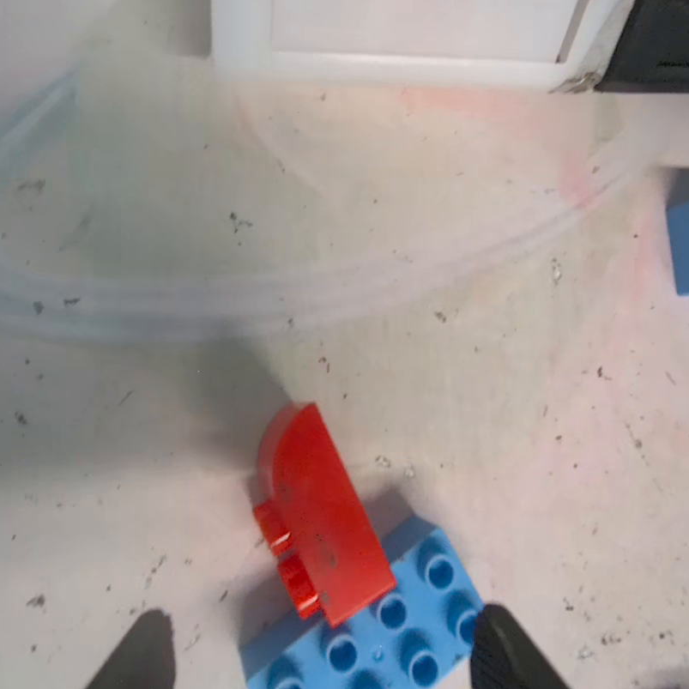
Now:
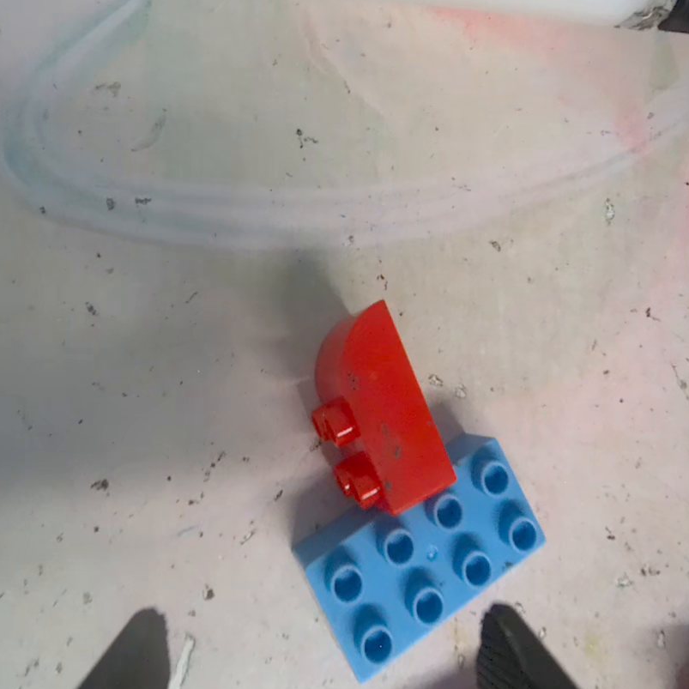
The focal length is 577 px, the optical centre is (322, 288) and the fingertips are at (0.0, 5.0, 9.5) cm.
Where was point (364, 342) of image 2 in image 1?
[295, 447]
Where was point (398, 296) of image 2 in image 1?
[341, 378]
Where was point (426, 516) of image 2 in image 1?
[371, 617]
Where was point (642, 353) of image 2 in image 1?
[595, 415]
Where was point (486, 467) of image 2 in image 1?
[430, 560]
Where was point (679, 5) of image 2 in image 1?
[611, 69]
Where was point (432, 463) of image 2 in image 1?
[369, 569]
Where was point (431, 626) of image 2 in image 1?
out of view
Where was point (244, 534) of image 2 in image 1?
[188, 640]
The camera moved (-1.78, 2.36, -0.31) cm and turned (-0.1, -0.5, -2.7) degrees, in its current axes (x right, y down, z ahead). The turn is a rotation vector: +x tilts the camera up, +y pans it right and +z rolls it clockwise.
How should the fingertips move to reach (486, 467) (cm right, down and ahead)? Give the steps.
Match in image 1: (430, 560)
Lens distortion: small
With the camera's turn undone = (430, 560) rotated by (0.1, 0.5, 2.7) degrees = (422, 564)
Disparity in y = 564 - 467 = 97 px
Pixels from centre = 564 - 288 = 276 px
Depth = (focal length * move down - pixels from centre * move ahead) / disparity = (577 * 2.36 - 276 * (-0.31)) / 97 = (1361.72 - (-85.56)) / 97 = 1447.28 / 97 = 14.9 cm
Right of the camera: about 4.2 cm
Down from the camera: about 4.3 cm
From the fingertips = (right, down, depth) - fingertips = (4.2, 4.3, 14.9) - (0.0, 5.0, 9.5) = (4.2, -0.7, 5.4) cm
Would the fingertips close on that exact spot? no
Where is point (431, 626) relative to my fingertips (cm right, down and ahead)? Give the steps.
Match in image 1: out of view, so can't triangulate
Estimated depth: about 14.9 cm
Right of the camera: about 2.8 cm
Down from the camera: about 8.1 cm
From the fingertips = (right, down, depth) - fingertips = (2.8, 8.1, 14.9) - (0.0, 5.0, 9.5) = (2.8, 3.1, 5.4) cm
Would the fingertips close on that exact spot? no
